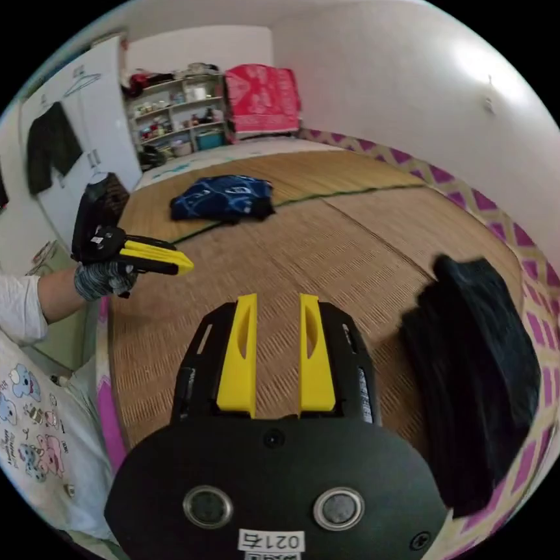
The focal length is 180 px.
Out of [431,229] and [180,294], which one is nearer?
[180,294]

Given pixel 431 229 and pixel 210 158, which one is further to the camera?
pixel 210 158

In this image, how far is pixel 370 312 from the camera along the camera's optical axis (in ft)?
1.149

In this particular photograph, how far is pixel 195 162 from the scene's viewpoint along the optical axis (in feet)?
4.727

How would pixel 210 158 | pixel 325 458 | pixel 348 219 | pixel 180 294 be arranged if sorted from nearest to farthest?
pixel 325 458, pixel 180 294, pixel 348 219, pixel 210 158

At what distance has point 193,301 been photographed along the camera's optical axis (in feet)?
1.214

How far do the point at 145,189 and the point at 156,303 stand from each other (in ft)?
4.014

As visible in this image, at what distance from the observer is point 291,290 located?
38.3 cm

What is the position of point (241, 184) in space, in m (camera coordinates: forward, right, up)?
(0.665, -0.150, 0.378)

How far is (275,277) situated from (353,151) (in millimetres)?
2043

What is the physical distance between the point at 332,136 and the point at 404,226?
196.5cm

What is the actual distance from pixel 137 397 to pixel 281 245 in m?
0.481

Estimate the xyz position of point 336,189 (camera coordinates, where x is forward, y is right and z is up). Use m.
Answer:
(0.784, 0.259, 0.425)

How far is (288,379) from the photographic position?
0.259m

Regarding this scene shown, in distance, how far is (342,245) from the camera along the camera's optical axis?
0.495 metres

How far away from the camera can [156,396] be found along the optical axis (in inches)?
9.19

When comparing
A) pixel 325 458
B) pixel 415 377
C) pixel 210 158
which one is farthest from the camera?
pixel 210 158

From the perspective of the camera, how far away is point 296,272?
0.420 metres

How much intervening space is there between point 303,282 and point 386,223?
0.441m

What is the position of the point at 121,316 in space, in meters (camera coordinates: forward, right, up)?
(0.343, -0.389, -0.078)

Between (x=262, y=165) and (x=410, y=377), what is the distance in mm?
1315

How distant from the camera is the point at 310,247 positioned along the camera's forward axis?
0.488m
